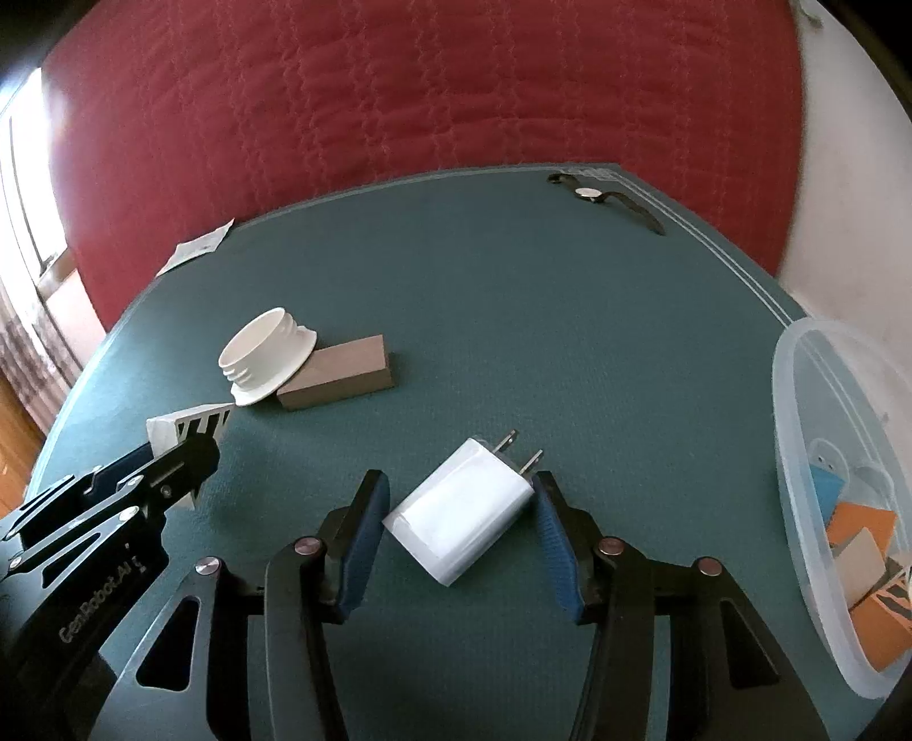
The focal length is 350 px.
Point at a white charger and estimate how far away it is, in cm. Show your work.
Pixel: (473, 497)
Endpoints: (440, 465), (504, 531)
Span in pixels = sqrt((504 - 440)**2 + (531 - 465)**2) = 92 px
Real span ~ 2.9 cm
Depth = focal length * real span / span in pixels = 350 * 2.9 / 92 = 11.0 cm
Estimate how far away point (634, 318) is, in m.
0.190
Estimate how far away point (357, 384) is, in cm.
16.5
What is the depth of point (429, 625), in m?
0.099
